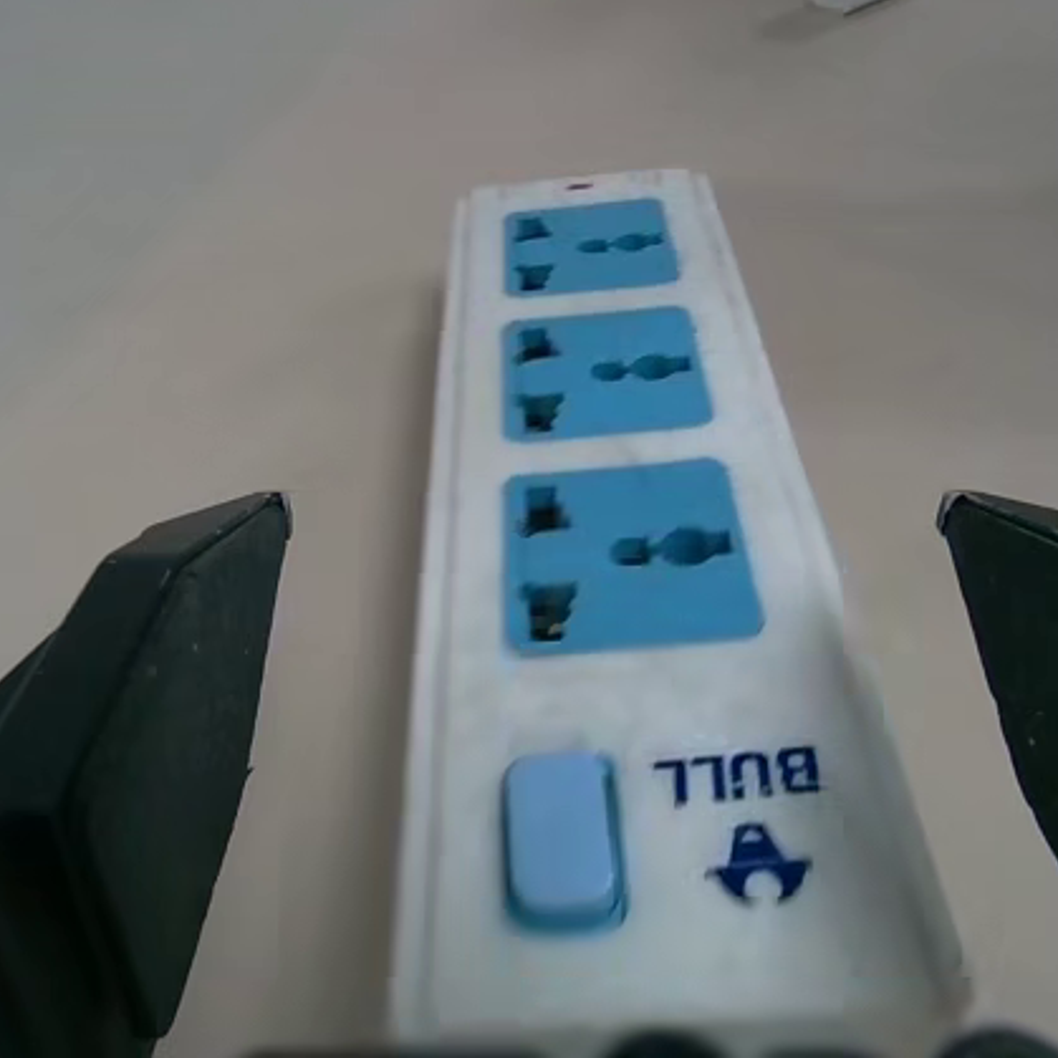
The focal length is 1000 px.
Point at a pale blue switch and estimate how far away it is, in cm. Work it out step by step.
Pixel: (561, 829)
Edge pixels: (554, 752), (569, 931)
Size in the image = sqrt((569 - 554)^2 + (931 - 752)^2) = 180 px
True size ≈ 1.8 cm
Depth = focal length * true size / size in the image = 1000 * 1.8 / 180 = 10.0 cm
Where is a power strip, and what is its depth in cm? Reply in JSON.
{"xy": [662, 832], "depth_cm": 10.1}
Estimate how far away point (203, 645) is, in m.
0.079
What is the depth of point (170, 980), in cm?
7.1
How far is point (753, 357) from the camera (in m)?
0.160
